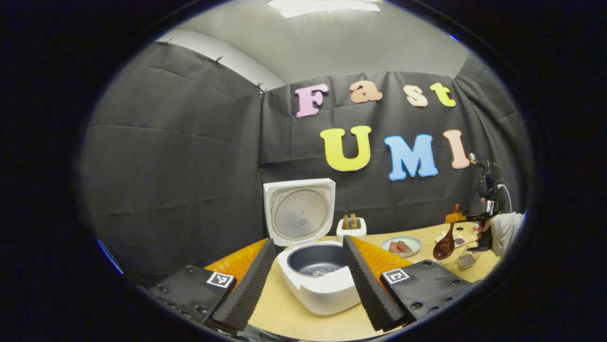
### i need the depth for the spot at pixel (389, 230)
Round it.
84 cm.

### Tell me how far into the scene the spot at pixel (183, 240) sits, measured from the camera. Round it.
54 cm.

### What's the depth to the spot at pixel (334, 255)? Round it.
48 cm.

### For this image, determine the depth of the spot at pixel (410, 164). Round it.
82 cm.

